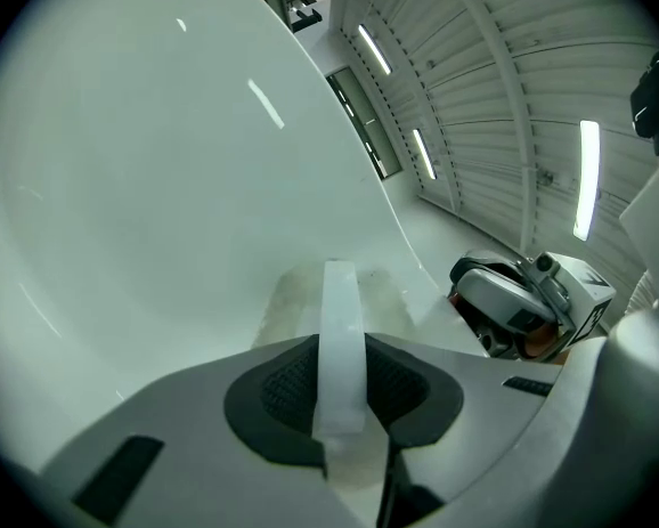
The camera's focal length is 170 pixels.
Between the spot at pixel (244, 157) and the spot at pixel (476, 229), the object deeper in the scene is the spot at pixel (476, 229).
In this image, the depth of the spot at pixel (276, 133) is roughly 95 mm.
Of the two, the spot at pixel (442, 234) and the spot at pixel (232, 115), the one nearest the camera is the spot at pixel (232, 115).
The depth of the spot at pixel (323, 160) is 105 mm.
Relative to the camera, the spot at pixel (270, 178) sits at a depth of 105 mm.
